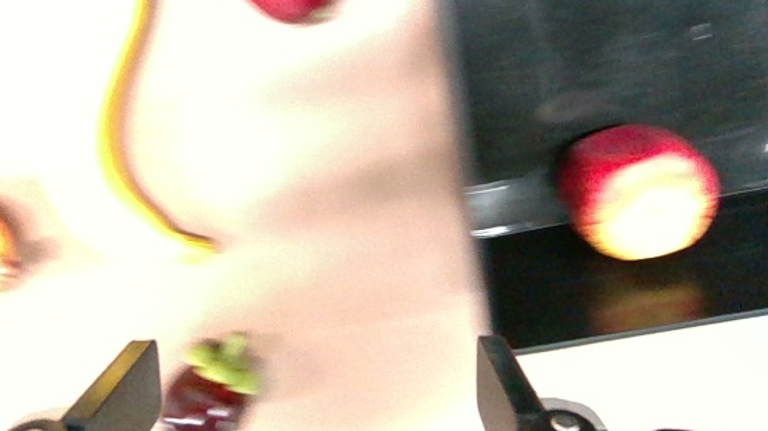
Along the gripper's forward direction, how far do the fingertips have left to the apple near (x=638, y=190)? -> 118 millimeters
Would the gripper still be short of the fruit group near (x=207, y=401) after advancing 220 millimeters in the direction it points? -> no
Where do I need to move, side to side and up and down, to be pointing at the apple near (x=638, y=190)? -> right: 158 millimeters, up: 29 millimeters
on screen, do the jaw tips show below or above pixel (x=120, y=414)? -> above
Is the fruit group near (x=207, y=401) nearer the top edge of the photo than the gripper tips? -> no
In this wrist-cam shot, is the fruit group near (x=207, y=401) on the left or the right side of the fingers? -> left
